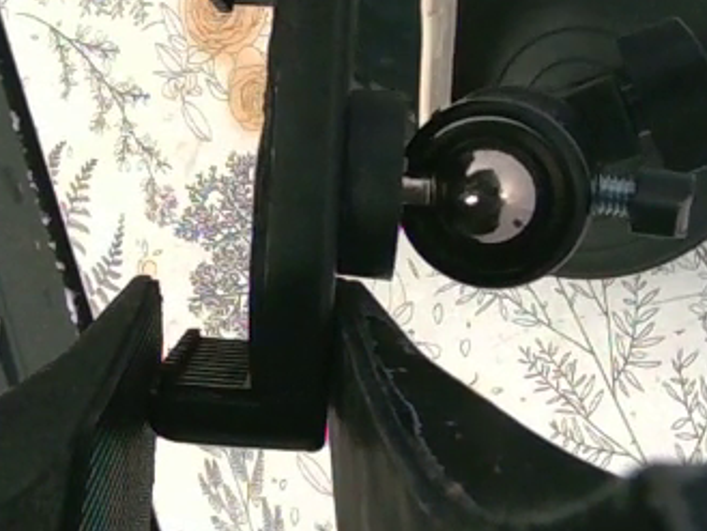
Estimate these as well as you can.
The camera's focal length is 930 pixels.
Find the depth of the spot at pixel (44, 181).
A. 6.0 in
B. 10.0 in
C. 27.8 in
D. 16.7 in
D.
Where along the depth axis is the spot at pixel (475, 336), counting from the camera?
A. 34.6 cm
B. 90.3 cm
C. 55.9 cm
A.
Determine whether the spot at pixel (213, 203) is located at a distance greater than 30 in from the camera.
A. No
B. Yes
A.
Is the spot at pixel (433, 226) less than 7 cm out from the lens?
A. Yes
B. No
B.
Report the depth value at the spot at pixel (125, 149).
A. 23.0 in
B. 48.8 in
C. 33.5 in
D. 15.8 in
D.
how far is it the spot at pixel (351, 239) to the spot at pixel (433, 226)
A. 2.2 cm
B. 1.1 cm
A.
